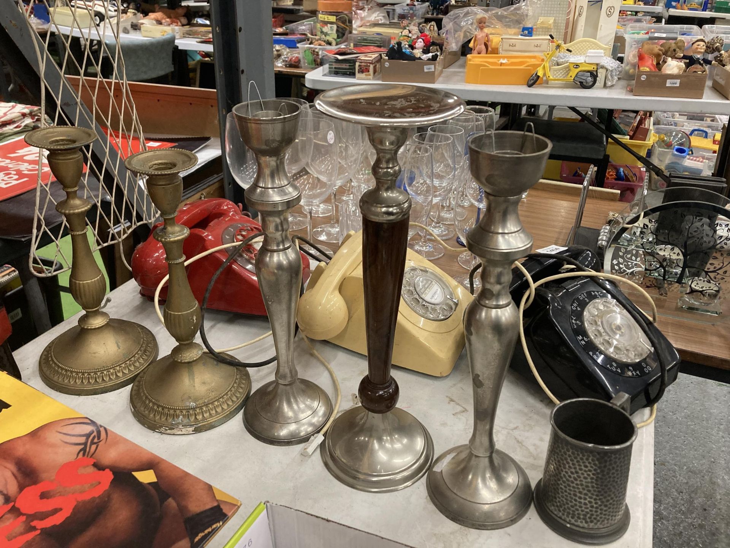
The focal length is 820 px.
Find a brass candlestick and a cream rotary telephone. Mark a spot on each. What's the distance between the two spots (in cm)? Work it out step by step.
Brass candlestick: at (185, 367), depth ≈ 86.0 cm
Cream rotary telephone: at (414, 313), depth ≈ 94.0 cm
Gap across the image ≈ 25.0 cm
Depth gap = 94.0 - 86.0 = 8.0 cm
Distance = √(gap across the image² + depth gap²) = √(25.0² + 8.0²) = 26.2 cm
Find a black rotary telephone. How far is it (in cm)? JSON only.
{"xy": [590, 335], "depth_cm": 87.4}
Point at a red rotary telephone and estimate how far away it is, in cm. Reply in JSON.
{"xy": [200, 273], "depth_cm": 100.2}
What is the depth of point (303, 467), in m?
0.812
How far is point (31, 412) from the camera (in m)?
0.813
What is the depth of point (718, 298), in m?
1.050
